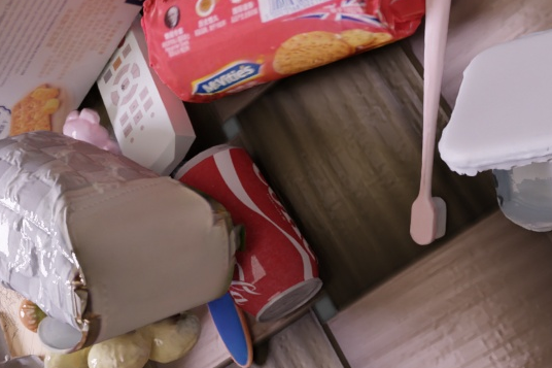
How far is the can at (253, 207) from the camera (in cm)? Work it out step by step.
Endpoints: (202, 151), (294, 312)
Actual size ≈ 10.8 cm
Size in the image = √((294 - 202)² + (312 - 151)²) = 185 px
Focal length ≈ 940 px
Distance = focal length × actual size / size in the image = 940 × 10.8 / 185 = 54.9 cm
